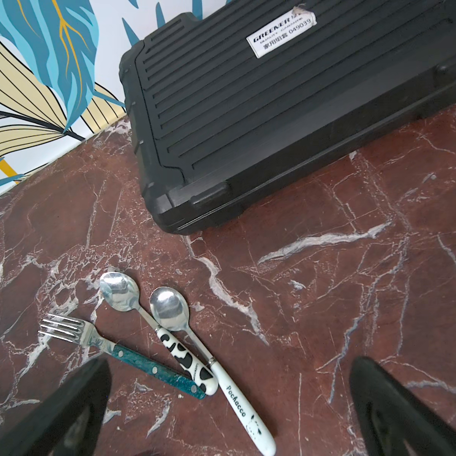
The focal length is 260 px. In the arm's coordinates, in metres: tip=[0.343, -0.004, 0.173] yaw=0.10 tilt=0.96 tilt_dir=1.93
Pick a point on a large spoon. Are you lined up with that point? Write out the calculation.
Large spoon: at (118, 287)
Going straight down, the gripper lands at: (289, 363)
Error right in the picture ≈ -0.183 m
Error up in the picture ≈ 0.071 m
Picture right, in the arm's axes = (cos(yaw), sin(yaw)) = (cos(0.10), sin(0.10)) = (0.995, 0.100)
Picture up, in the arm's axes = (-sin(yaw), cos(yaw)) = (-0.100, 0.995)
Move = error right × picture right + error up × picture up = -0.183 × (0.995, 0.100) + 0.071 × (-0.100, 0.995) = (-0.189, 0.052) m
Target = tip + move = (0.343, -0.004) + (-0.189, 0.052) = (0.154, 0.048) m
Length of the move = √((-0.189)² + 0.052²) = 0.196 m
Lined up (within 0.02 m)? 0.196 ≥ 0.02, so no
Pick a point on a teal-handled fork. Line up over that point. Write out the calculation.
Teal-handled fork: at (72, 330)
Going straight down, the gripper lands at: (289, 363)
Error right in the picture ≈ -0.264 m
Error up in the picture ≈ 0.032 m
Picture right, in the arm's axes = (cos(yaw), sin(yaw)) = (cos(0.10), sin(0.10)) = (0.995, 0.100)
Picture up, in the arm's axes = (-sin(yaw), cos(yaw)) = (-0.100, 0.995)
Move = error right × picture right + error up × picture up = -0.264 × (0.995, 0.100) + 0.032 × (-0.100, 0.995) = (-0.266, 0.005) m
Target = tip + move = (0.343, -0.004) + (-0.266, 0.005) = (0.077, 0.001) m
Length of the move = √((-0.266)² + 0.005²) = 0.266 m
Already lined up (within 0.02 m)? 0.266 ≥ 0.02, so no
